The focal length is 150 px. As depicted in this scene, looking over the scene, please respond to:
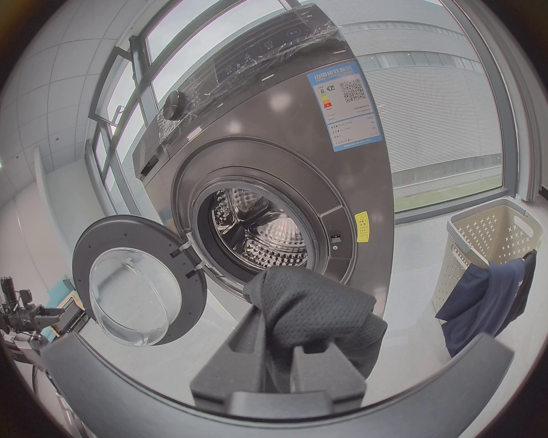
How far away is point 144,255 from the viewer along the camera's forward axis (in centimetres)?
31.6

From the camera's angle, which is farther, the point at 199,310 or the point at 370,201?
the point at 199,310

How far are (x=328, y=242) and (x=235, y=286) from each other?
1.116ft

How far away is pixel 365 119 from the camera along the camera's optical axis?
0.145m

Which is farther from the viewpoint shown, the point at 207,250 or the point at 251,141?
the point at 207,250

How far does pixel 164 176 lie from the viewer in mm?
309

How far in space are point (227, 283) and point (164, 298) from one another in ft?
0.659

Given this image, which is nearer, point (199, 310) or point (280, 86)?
point (280, 86)

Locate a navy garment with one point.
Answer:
[486,297]

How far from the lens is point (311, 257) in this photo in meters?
0.276

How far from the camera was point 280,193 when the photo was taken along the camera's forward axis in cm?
23.9

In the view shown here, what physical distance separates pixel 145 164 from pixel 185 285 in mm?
360

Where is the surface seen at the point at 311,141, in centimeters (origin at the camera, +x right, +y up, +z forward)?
(5.0, 10.4, 18.2)

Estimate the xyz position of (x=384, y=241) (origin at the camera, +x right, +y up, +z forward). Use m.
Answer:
(0.183, -0.038, 0.209)

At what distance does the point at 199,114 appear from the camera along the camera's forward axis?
0.202 m

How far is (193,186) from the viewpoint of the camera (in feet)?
0.989

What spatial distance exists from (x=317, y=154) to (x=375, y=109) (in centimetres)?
9.9

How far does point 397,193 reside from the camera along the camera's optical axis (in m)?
0.831
